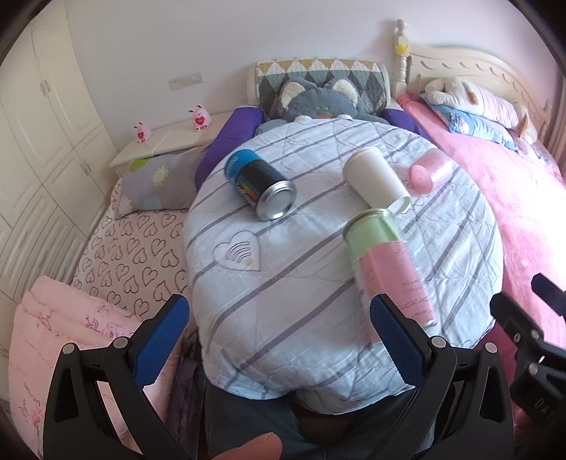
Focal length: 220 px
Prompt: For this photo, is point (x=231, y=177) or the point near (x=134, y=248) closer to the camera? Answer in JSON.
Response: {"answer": "point (x=231, y=177)"}

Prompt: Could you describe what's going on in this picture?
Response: A black gripper with blue pads reaches toward a round surface with a striped, quilted look, where several cylindrical items are lying or standing. Around it is a bedroom with pink bedding, cushions, soft toys and white cupboards. Part of a person's finger or thumb shows at the bottom edge.

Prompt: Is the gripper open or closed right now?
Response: The gripper is open, with a wide gap between its two blue pads.

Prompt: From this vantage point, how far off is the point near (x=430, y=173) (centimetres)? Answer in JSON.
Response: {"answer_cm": 26.4}

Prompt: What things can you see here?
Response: Cylindrical items, a round table, soft toys, cushions, bedding, cupboards, a gripper

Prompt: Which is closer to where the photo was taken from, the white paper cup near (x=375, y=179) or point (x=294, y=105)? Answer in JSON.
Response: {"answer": "white paper cup near (x=375, y=179)"}

